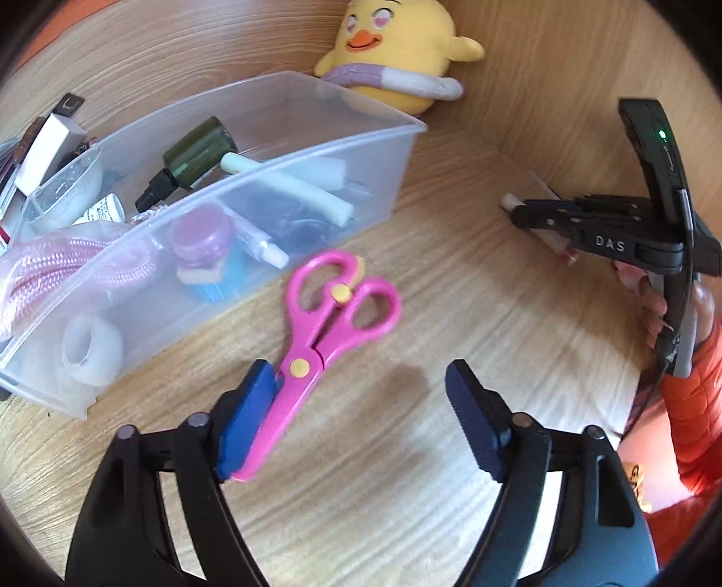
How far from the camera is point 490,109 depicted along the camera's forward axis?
0.265m

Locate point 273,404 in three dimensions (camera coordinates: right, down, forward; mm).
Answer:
(-39, 49, 110)

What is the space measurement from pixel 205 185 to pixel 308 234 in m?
0.122

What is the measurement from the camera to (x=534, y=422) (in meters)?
0.065

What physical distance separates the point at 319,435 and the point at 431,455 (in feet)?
0.175

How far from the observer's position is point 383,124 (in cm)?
14.8

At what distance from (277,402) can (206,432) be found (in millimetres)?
49

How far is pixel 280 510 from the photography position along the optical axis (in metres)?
0.091

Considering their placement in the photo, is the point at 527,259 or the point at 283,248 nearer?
the point at 283,248

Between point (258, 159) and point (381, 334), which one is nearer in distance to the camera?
point (381, 334)

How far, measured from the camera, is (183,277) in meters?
0.101

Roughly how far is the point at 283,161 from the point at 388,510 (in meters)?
0.153

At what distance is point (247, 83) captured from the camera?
169mm

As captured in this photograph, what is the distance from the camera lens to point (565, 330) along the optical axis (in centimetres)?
15.6

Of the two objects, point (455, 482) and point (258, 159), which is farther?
point (258, 159)

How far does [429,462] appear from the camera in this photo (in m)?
0.109

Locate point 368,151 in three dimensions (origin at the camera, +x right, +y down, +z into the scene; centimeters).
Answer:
(0.3, -6.8, 12.2)

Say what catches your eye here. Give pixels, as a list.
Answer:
- clear plastic storage box (379, 180)
